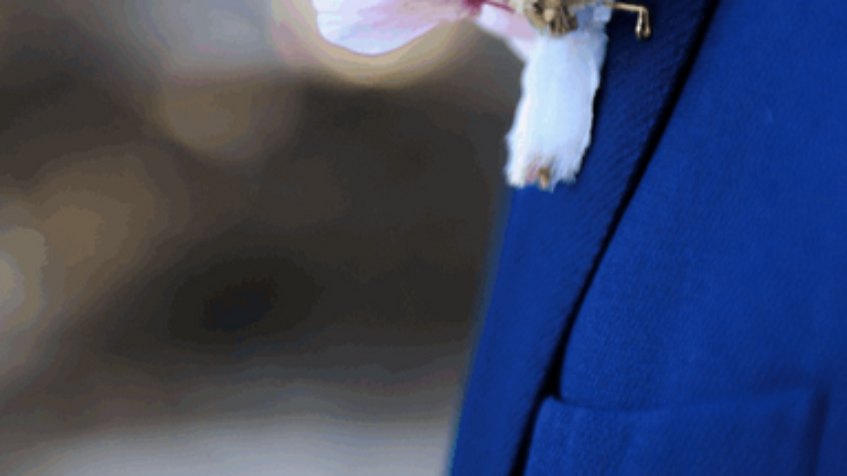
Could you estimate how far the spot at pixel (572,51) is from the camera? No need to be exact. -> Around 42 centimetres
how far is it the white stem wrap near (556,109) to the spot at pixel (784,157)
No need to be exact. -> Around 6 centimetres
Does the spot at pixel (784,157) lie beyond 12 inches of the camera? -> Yes
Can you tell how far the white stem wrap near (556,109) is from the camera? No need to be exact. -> Around 43 centimetres
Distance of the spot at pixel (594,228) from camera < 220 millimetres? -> No
